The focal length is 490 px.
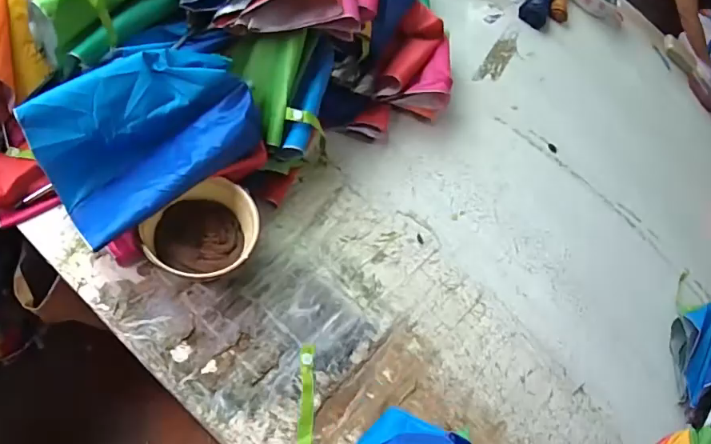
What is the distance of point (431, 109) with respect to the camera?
0.856m

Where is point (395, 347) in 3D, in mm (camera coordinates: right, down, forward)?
(56, 159, 631)

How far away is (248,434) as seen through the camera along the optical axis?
1.722 ft

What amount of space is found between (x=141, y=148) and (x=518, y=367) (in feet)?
1.965

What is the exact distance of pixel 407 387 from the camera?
0.611 meters

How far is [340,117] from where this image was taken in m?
0.796

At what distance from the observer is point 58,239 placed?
58.3cm

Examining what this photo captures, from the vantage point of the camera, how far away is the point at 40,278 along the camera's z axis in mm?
702

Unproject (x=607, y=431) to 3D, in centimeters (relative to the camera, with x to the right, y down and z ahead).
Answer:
(43.1, 28.6, 66.2)

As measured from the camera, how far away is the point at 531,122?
3.180 feet

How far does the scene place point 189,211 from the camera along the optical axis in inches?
23.70

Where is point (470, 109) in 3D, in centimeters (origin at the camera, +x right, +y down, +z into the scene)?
(23.3, -21.8, 92.2)

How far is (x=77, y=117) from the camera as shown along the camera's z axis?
518mm
